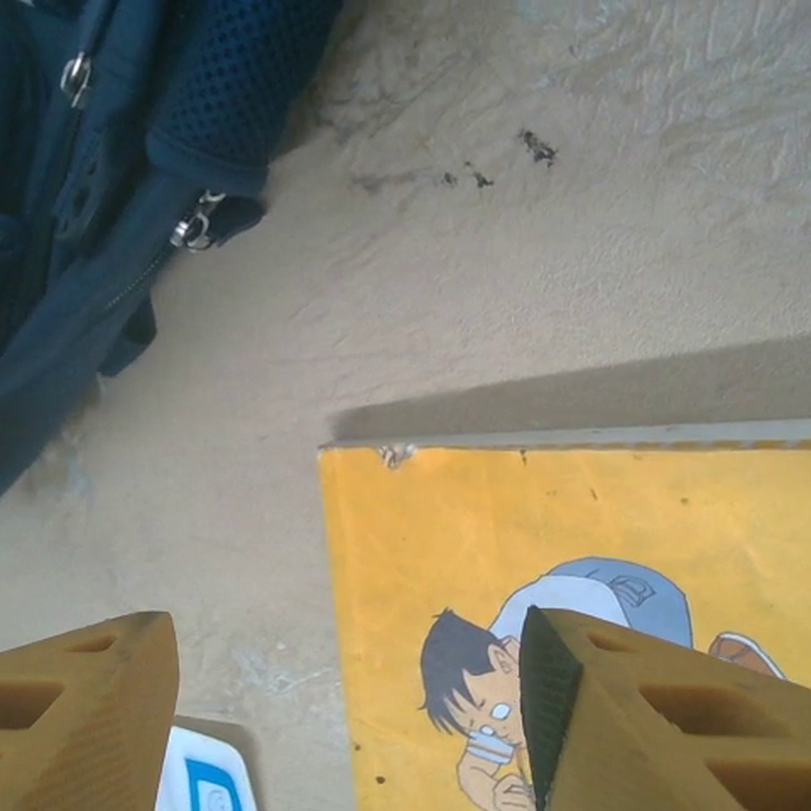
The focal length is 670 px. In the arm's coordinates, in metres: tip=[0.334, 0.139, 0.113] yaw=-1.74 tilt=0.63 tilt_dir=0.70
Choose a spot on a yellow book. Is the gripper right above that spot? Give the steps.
Yellow book: pixel (639, 541)
Spot straight below the gripper: (516, 515)
Offset right in the picture ≈ 0.029 m
Offset up in the picture ≈ -0.002 m
Picture right, in the arm's axes = (cos(yaw), sin(yaw)) = (cos(-1.74), sin(-1.74)) = (-0.168, -0.986)
Picture up, in the arm's axes = (-sin(yaw), cos(yaw)) = (0.986, -0.168)
Move = offset right * picture right + offset up * picture up = 0.029 * (-0.168, -0.986) + (-0.002) * (0.986, -0.168) = (-0.007, -0.028) m
New position = tip + move = (0.334, 0.139) + (-0.007, -0.028) = (0.327, 0.111) m
Length of the move = sqrt((-0.007)^2 + (-0.028)^2) = 0.029 m
Lined up (within 0.02 m)? 0.029 >= 0.02, so no
